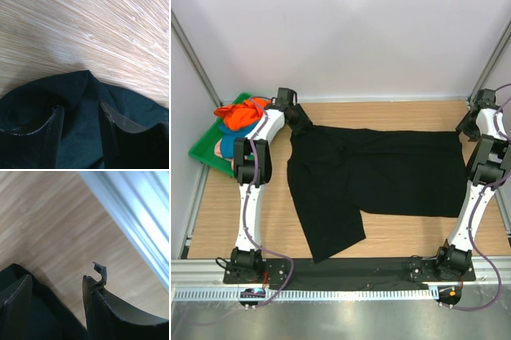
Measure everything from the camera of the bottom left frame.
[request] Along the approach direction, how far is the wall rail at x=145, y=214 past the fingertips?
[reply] About 4.6cm along the axis.
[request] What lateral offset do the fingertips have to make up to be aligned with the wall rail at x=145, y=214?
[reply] Something like 7.5cm right.
